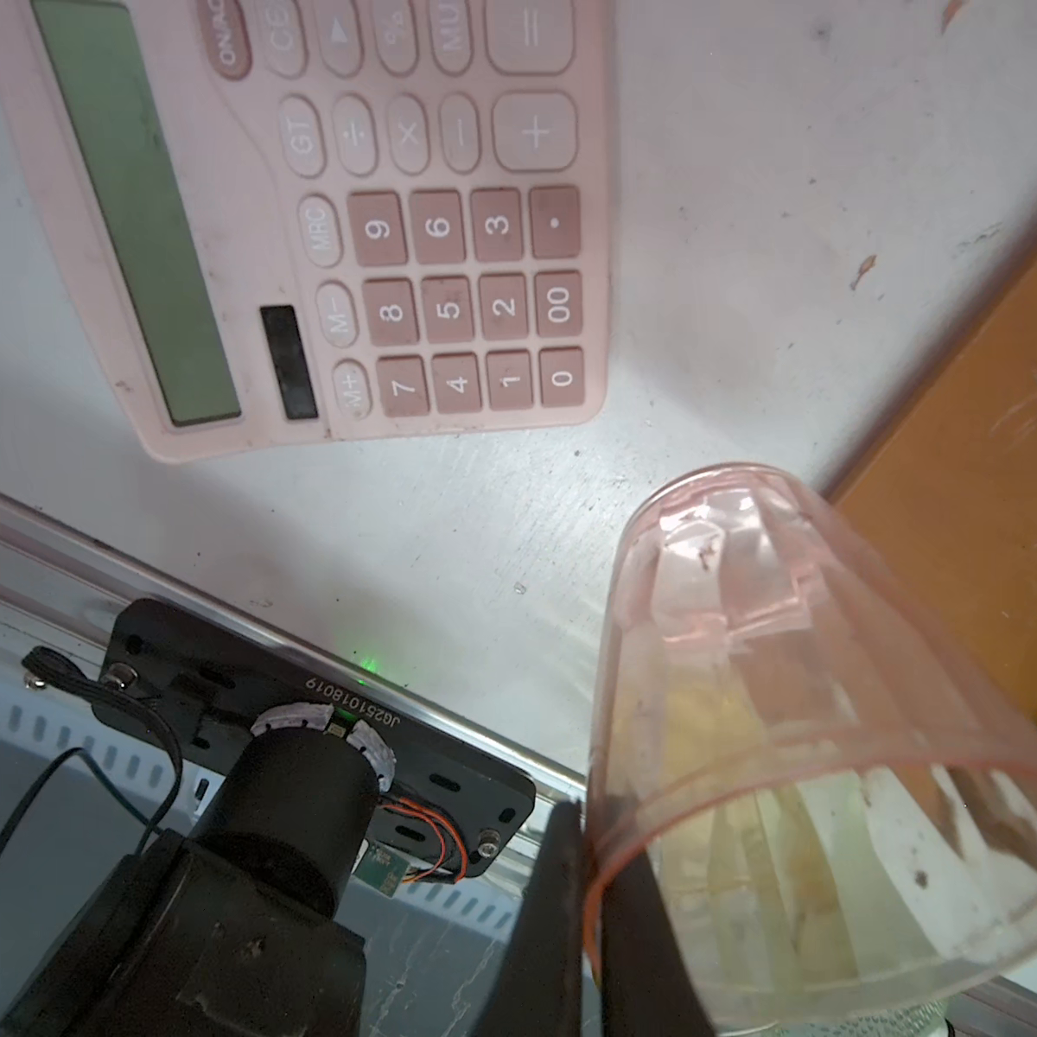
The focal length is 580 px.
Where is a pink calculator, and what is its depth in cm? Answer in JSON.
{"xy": [319, 181], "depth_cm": 16.1}
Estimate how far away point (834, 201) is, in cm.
18.0
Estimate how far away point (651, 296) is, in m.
0.193
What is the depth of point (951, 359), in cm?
19.6
